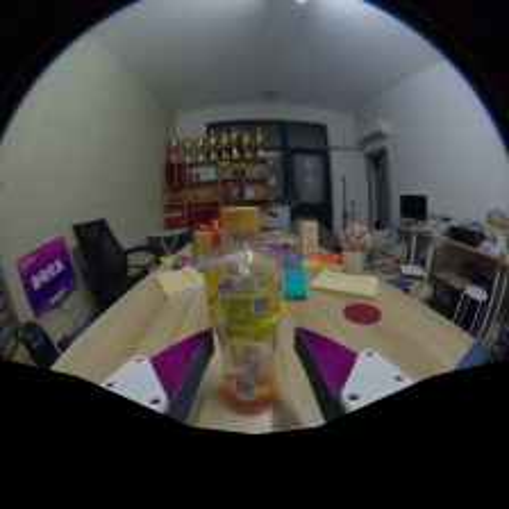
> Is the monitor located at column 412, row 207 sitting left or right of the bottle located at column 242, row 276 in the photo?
Right.
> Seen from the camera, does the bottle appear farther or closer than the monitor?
Closer.
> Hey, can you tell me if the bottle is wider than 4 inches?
Nope.
